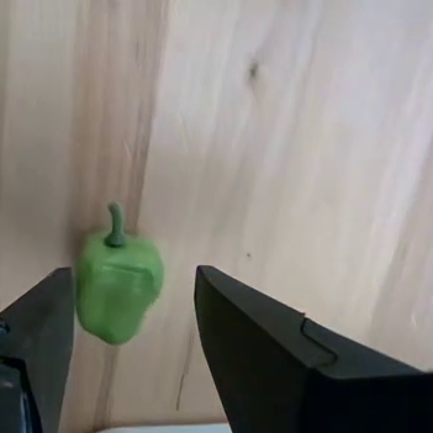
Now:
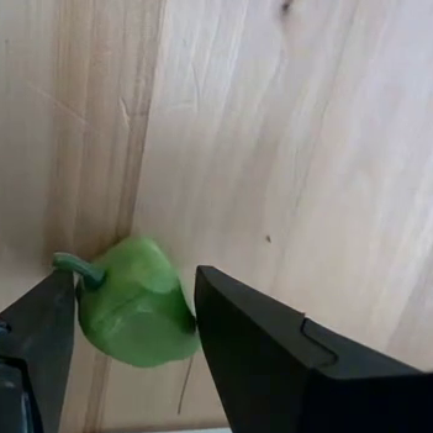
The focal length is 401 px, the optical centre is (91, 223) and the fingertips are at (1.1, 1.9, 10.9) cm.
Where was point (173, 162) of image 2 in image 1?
[168, 189]
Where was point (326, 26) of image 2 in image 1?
[285, 89]
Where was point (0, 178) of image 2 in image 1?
[29, 198]
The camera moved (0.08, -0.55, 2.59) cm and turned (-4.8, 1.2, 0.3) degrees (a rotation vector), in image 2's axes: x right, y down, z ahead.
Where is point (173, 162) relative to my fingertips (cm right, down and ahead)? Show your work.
Same point in image 1: (168, 189)
Lens distortion: small
Without the rotation = (168, 189) rotated by (4.8, -1.2, -0.3) degrees = (160, 155)
Shift in x = 160 − 173 = -13 px
Pixels from centre = 160 − 91 = 69 px
Depth = (focal length × move right − pixels from centre × move ahead) ÷ shift = (401 × 0.08 − 69 × 2.59) ÷ (-13) = (32.08 − 178.71) ÷ (-13) = -146.63 ÷ (-13) = 11.3 cm
Right of the camera = (x − centre x) × depth ÷ focal length = (173 − 91) × 11.3 ÷ 401 = 2.3 cm
Down from the camera = (y − centre y) × depth ÷ focal length = (162 − 223) × 11.3 ÷ 401 = -1.7 cm
From the fingertips = (right, down, depth) − fingertips = (2.3, -1.7, 11.3) − (1.1, 1.9, 10.9) = (1.2, -3.6, 0.4) cm
Would the fingertips close on that exact spot? no
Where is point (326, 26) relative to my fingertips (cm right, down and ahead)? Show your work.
Same point in image 1: (285, 89)
Lens distortion: small
Without the rotation = (285, 89) rotated by (4.8, -1.2, -0.3) degrees = (280, 51)
Shift in x = 280 − 326 = -46 px
Pixels from centre = 280 − 91 = 189 px
Depth = (focal length × move right − pixels from centre × move ahead) ÷ shift = (401 × 0.08 − 189 × 2.59) ÷ (-46) = (32.08 − 489.51) ÷ (-46) = -457.43 ÷ (-46) = 9.9 cm
Right of the camera = (x − centre x) × depth ÷ focal length = (326 − 91) × 9.9 ÷ 401 = 5.8 cm
Down from the camera = (y − centre y) × depth ÷ focal length = (26 − 223) × 9.9 ÷ 401 = -4.9 cm
From the fingertips = (right, down, depth) − fingertips = (5.8, -4.9, 9.9) − (1.1, 1.9, 10.9) = (4.7, -6.8, -1.0) cm
Would the fingertips close on that exact spot? no
